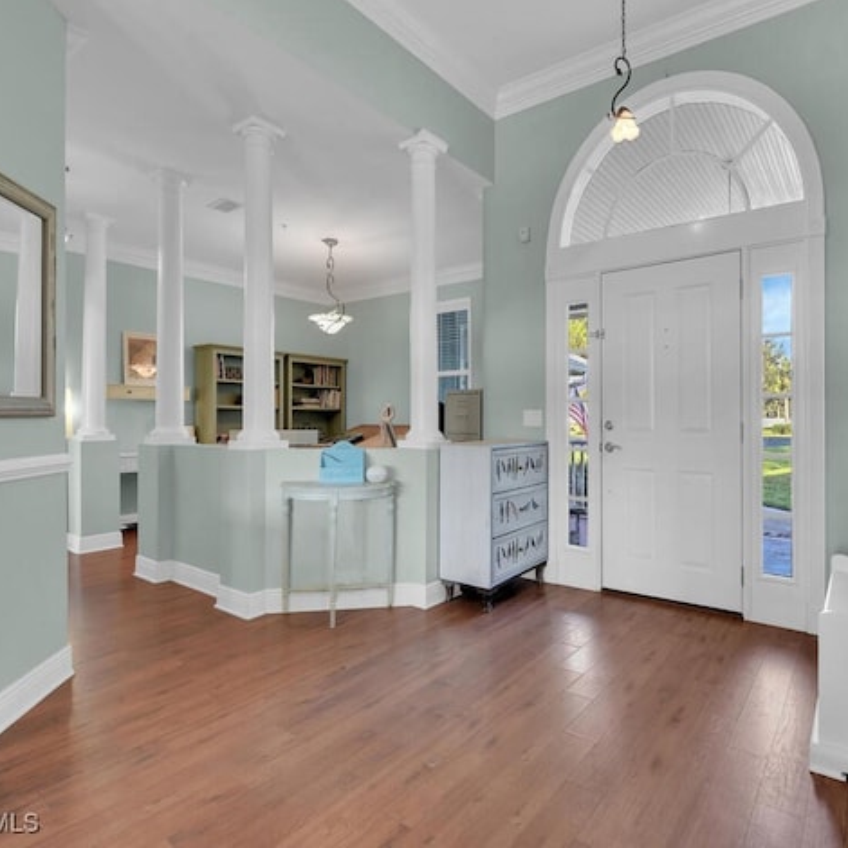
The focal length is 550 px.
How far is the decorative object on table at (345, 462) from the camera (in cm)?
326.2
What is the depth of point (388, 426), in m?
3.734
